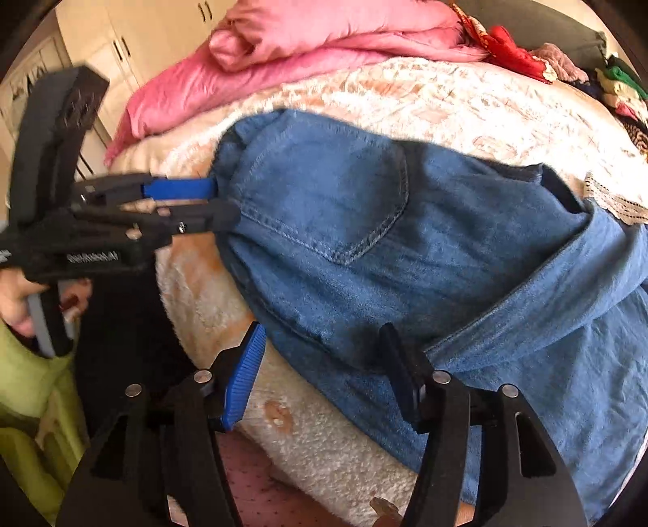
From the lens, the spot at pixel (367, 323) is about 12 centimetres away.
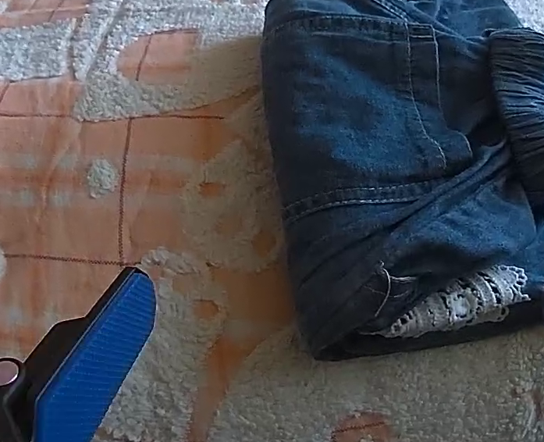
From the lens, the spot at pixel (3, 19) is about 28 centimetres away.
